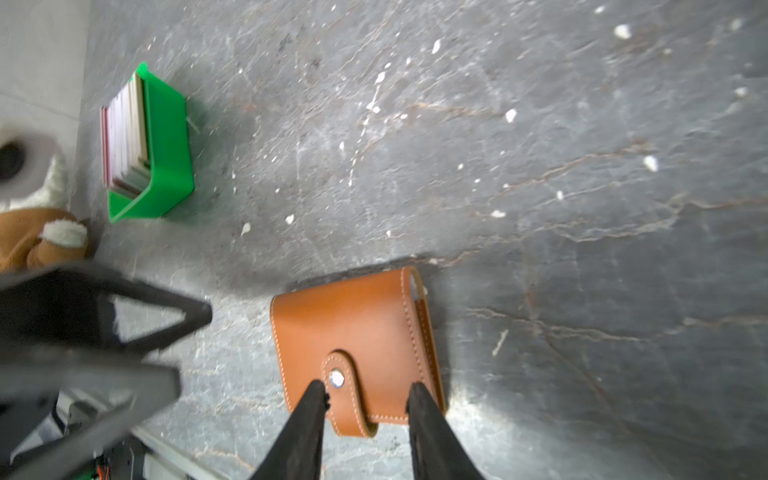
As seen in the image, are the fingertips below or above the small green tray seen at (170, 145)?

In the image, the fingertips are below the small green tray seen at (170, 145).

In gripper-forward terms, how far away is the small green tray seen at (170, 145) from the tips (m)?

Approx. 0.216 m.

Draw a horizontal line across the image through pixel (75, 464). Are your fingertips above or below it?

In the image, the fingertips are above pixel (75, 464).

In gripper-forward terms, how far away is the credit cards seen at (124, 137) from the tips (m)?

Approx. 0.206 m.

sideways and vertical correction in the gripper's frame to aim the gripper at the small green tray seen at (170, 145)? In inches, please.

Move 7.5 in to the left and 1.9 in up.

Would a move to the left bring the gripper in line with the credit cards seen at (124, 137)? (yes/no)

yes

